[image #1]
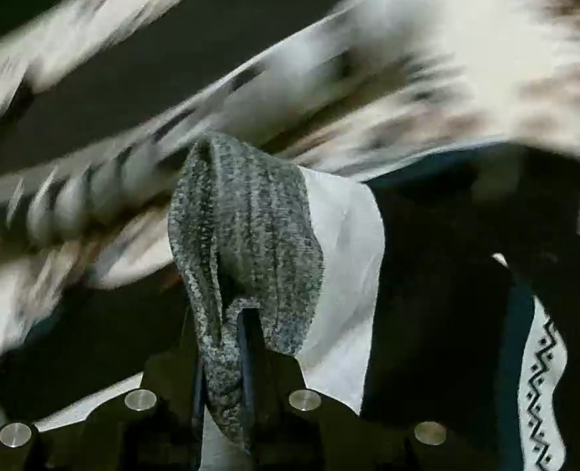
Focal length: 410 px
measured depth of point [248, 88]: 29.9 centimeters
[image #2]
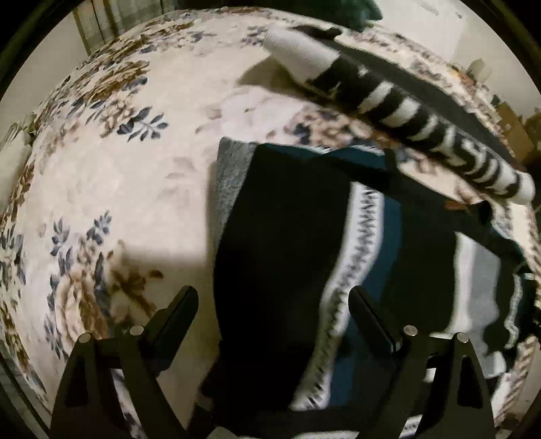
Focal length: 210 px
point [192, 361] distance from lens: 13.1 centimeters
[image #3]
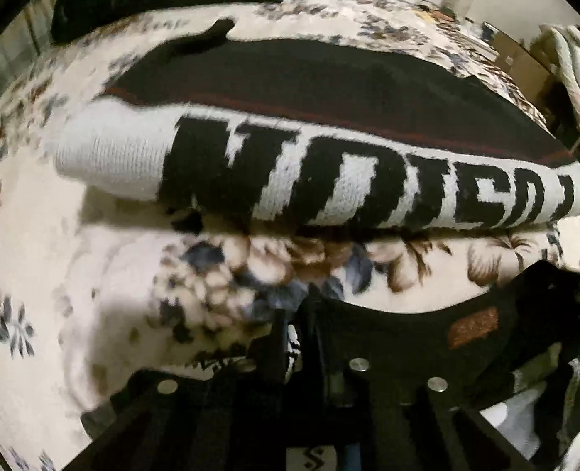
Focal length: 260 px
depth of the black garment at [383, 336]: 14.3 centimeters
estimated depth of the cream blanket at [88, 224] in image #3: 16.8 centimeters
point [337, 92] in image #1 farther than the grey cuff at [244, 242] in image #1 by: 18.7 centimeters
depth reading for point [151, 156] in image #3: 11.3 centimeters
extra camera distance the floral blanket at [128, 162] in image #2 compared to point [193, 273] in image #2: 3.0 centimeters
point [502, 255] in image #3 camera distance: 17.9 centimeters
